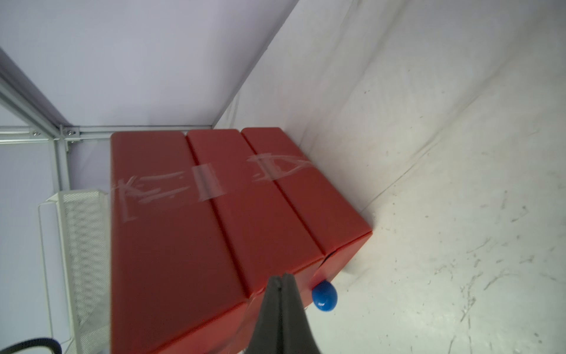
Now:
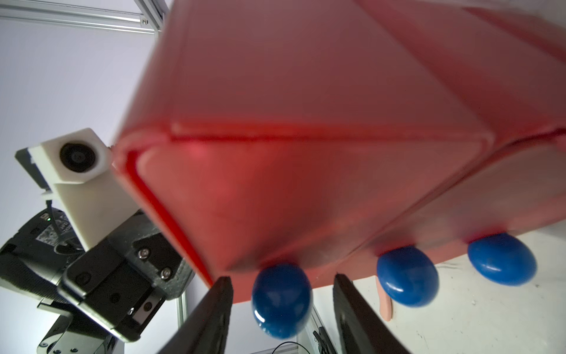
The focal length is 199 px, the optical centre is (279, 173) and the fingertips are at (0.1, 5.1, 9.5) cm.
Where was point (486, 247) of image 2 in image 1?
[316, 292]
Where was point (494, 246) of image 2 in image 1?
[318, 291]
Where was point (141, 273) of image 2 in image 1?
out of view
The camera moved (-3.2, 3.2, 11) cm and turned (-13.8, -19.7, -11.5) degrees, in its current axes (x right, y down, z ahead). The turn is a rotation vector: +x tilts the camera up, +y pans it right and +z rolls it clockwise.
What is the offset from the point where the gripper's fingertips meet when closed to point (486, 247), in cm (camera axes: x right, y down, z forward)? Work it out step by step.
In image 1: (316, 292)
Lens distortion: small
With the camera's turn undone = (316, 292) rotated by (13.8, 19.7, 11.5) degrees = (364, 254)
Shift in x = 364 − 486 = -122 px
Pixels from centre = 364 − 279 = 85 px
Depth = (focal length × move right − pixels from centre × move ahead) ÷ shift = (199 × (-3.2) − 85 × 11) ÷ (-122) = (-636.8 − 935) ÷ (-122) = -1571.8 ÷ (-122) = 12.9 cm
Right of the camera ≈ 13.5 cm
Down from the camera ≈ 4.5 cm
From the fingertips = (right, down, depth) − fingertips = (13.5, 4.5, 12.9) − (0.1, 5.1, 9.5) = (13.4, -0.6, 3.4) cm
If I closed now, would that point be between the fingertips? no
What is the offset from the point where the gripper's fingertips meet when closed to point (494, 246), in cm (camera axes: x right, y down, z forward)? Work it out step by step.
In image 1: (318, 291)
Lens distortion: small
With the camera's turn undone = (318, 291) rotated by (13.8, 19.7, 11.5) degrees = (367, 254)
Shift in x = 367 − 494 = -127 px
Pixels from centre = 367 − 279 = 88 px
Depth = (focal length × move right − pixels from centre × move ahead) ÷ shift = (199 × (-3.2) − 88 × 11) ÷ (-127) = (-636.8 − 968) ÷ (-127) = -1604.8 ÷ (-127) = 12.6 cm
Right of the camera ≈ 13.7 cm
Down from the camera ≈ 4.3 cm
From the fingertips = (right, down, depth) − fingertips = (13.7, 4.3, 12.6) − (0.1, 5.1, 9.5) = (13.6, -0.8, 3.1) cm
If I closed now, would that point be between the fingertips? no
